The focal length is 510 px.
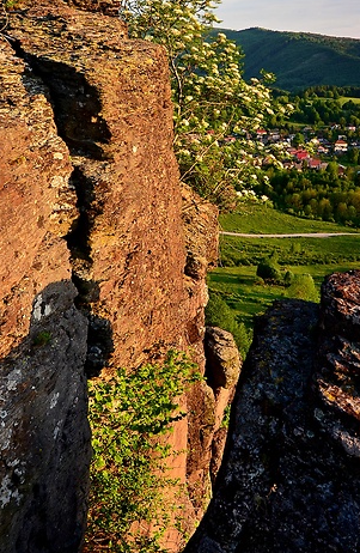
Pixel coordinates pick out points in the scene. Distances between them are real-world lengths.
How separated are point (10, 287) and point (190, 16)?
14.9 metres

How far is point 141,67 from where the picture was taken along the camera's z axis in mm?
10431

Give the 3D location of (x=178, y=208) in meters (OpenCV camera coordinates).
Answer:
(-0.02, -1.97, 14.57)

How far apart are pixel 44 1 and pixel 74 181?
196 inches

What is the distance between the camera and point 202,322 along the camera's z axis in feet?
63.1

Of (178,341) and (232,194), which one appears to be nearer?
(178,341)

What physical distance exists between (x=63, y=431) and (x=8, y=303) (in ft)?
8.65

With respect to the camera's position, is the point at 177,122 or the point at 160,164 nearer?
the point at 160,164

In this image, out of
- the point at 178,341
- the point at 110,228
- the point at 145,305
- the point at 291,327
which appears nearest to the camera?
the point at 291,327

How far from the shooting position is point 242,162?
63.8 ft

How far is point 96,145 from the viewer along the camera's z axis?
32.6 feet

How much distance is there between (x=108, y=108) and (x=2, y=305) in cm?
441

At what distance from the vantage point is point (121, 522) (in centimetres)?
1133

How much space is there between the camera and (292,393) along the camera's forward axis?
7.09 metres

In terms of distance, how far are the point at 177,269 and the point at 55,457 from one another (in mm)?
7055

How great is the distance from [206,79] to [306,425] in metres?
15.6

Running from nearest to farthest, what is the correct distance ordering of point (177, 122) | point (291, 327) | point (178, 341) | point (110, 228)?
point (291, 327) → point (110, 228) → point (178, 341) → point (177, 122)

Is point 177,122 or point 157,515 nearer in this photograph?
point 157,515

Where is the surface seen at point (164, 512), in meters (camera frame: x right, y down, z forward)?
(-0.30, 5.23, 12.15)

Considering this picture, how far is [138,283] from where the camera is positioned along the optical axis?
12003 mm

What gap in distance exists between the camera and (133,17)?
19.3 metres

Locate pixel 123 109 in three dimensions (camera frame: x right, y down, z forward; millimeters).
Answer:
(-1143, -3408, 10194)

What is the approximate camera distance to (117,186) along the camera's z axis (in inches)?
405
